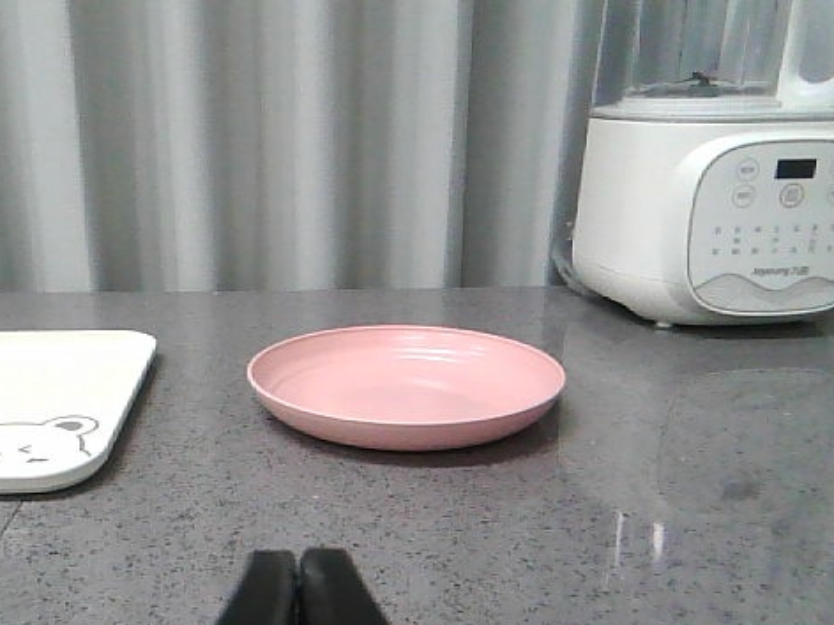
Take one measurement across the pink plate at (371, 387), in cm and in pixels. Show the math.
Actual size ≈ 18.8 cm
Opposite edges: (253, 387), (562, 387)
Size in the image = 562 - 253 = 309 px
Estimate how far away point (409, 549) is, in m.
0.397
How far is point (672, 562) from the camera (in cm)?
38.4
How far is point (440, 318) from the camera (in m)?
0.777
